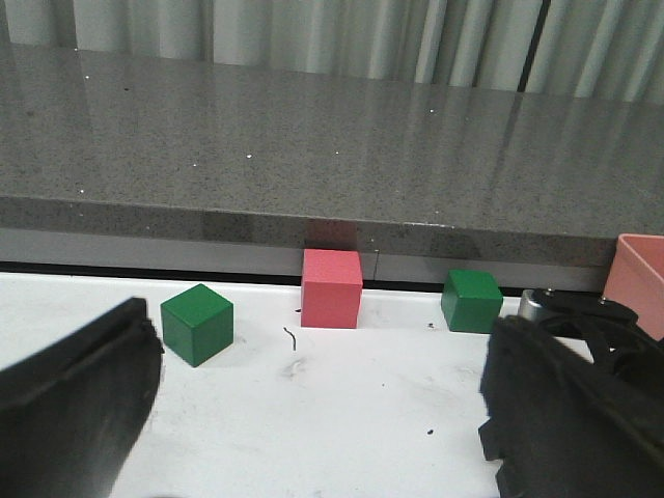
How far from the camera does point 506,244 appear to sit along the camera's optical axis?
1.879ft

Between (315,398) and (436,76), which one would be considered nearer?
(315,398)

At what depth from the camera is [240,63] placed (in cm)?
107.0

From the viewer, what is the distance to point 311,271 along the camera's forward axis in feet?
1.704

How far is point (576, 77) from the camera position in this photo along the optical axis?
44.70 inches

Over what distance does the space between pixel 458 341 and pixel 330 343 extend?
0.446 feet

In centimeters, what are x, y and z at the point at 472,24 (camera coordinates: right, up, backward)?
(28.9, 41.7, -105.8)

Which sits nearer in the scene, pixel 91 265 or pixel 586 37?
pixel 91 265

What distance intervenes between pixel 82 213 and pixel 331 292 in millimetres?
274

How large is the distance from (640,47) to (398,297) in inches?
35.62

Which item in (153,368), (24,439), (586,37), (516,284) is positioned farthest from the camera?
(586,37)

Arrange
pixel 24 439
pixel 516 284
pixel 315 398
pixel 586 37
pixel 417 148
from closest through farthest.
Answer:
pixel 24 439
pixel 315 398
pixel 516 284
pixel 417 148
pixel 586 37

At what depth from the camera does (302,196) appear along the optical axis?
23.14 inches

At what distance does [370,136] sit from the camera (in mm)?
783

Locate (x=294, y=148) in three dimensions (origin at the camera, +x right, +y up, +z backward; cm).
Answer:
(-5.4, 10.7, -70.8)

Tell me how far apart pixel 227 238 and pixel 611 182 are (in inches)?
21.17

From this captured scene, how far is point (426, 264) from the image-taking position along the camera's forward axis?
58.5 centimetres

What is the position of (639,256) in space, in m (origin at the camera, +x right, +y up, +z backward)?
(0.317, -0.032, -0.530)

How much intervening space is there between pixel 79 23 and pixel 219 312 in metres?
0.830

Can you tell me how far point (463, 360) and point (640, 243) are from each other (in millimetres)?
242

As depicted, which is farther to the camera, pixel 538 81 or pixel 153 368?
pixel 538 81

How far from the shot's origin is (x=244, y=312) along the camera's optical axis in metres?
0.545

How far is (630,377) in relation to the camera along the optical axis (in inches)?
11.39
